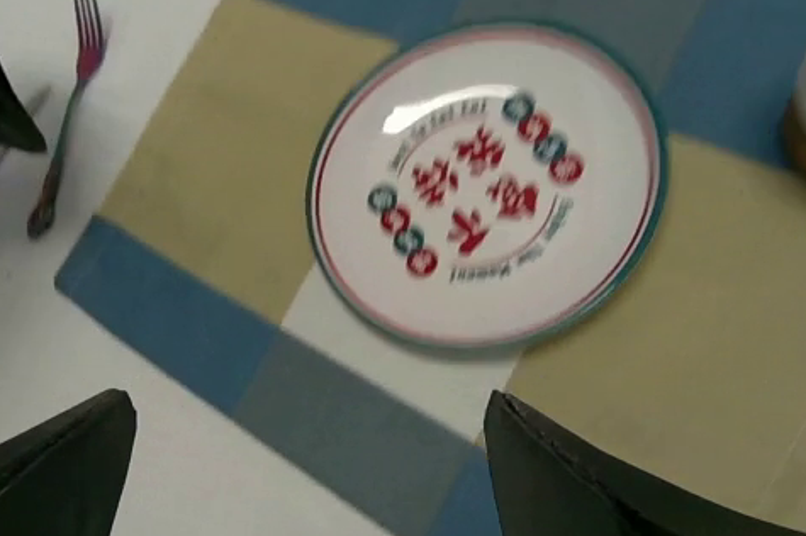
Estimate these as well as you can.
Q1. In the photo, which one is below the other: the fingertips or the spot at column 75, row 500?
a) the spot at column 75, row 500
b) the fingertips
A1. a)

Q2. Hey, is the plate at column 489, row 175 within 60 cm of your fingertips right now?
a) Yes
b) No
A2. a)

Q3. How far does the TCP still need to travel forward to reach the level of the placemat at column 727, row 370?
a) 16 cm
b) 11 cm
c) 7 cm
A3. b)

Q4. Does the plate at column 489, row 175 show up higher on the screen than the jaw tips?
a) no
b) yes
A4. b)

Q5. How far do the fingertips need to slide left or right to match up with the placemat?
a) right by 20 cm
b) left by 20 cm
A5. a)

